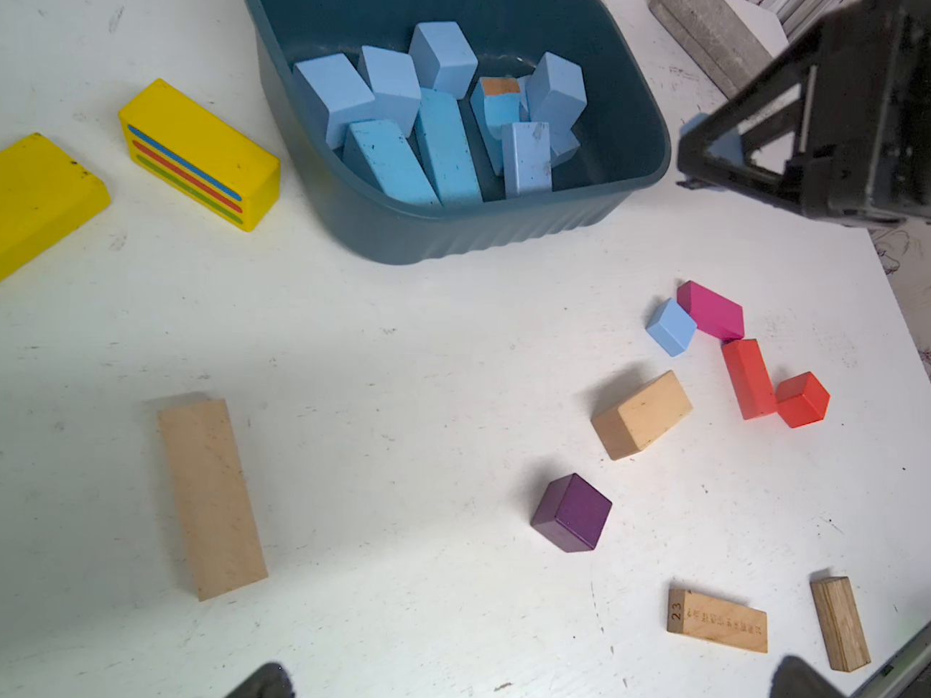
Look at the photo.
[request] Which of the dark teal plastic tub located at 521,24 and the blue block located at 439,128 is the more distant one from the gripper's fingertips?
[reply] The dark teal plastic tub
[request] Toward the red block located at 746,365, how far does the blue block located at 439,128 need to go in each camera direction: left/right, up/down, forward/back?
[reply] Right: 0.231 m, down: 0.131 m and forward: 0.089 m
